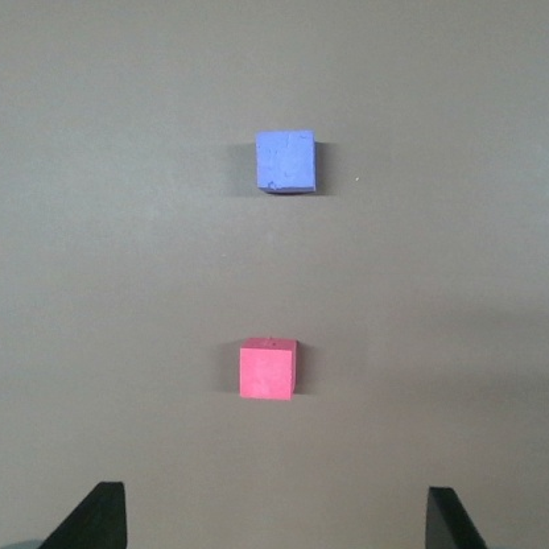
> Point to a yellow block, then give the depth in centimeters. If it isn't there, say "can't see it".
can't see it
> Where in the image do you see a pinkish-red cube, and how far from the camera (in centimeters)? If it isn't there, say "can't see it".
(x=269, y=368), 58.6 cm
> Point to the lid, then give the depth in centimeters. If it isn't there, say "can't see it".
can't see it
